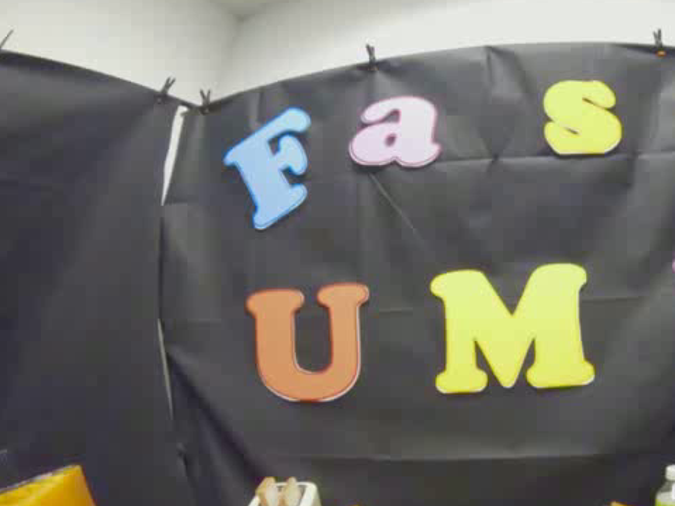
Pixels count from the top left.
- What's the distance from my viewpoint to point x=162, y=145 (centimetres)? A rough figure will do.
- Around 122 centimetres.
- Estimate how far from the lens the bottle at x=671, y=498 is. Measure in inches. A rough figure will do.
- Around 19 inches.
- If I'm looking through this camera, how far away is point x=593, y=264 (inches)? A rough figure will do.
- Around 35 inches.
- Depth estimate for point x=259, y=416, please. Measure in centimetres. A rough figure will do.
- Around 105 centimetres.
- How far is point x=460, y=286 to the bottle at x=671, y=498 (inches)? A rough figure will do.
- Around 27 inches.
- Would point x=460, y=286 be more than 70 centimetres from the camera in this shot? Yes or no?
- Yes.
